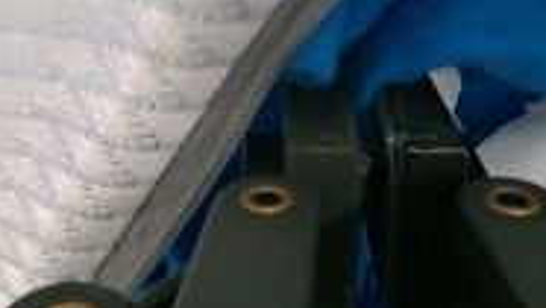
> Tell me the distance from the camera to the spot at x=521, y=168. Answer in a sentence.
Its depth is about 96 millimetres.
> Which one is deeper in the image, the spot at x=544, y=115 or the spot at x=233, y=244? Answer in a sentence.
The spot at x=544, y=115 sits farther back.
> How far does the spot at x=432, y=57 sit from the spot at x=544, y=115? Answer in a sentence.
It comes to 25 millimetres.
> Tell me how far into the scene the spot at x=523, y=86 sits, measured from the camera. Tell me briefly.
About 94 millimetres.
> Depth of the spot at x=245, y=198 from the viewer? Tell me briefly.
Estimated at 75 millimetres.
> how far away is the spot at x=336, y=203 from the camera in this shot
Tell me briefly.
About 81 millimetres from the camera.
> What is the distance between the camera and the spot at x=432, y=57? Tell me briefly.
Estimated at 90 millimetres.
